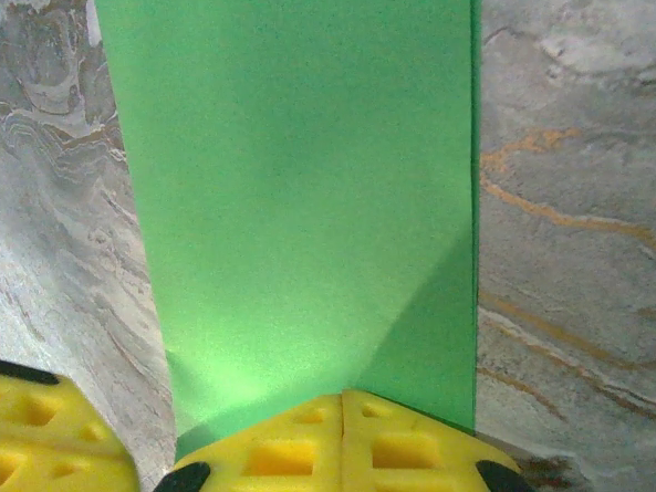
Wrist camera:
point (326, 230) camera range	3.4 inches
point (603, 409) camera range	2.4 inches
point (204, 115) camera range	4.0 inches
